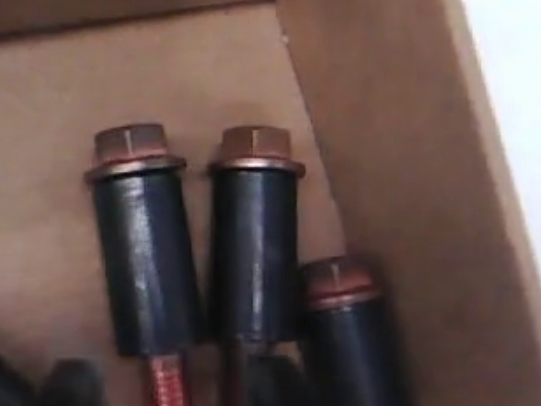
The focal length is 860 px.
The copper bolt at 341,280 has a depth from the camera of 18 cm.
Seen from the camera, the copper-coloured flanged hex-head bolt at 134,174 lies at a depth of 17 cm.
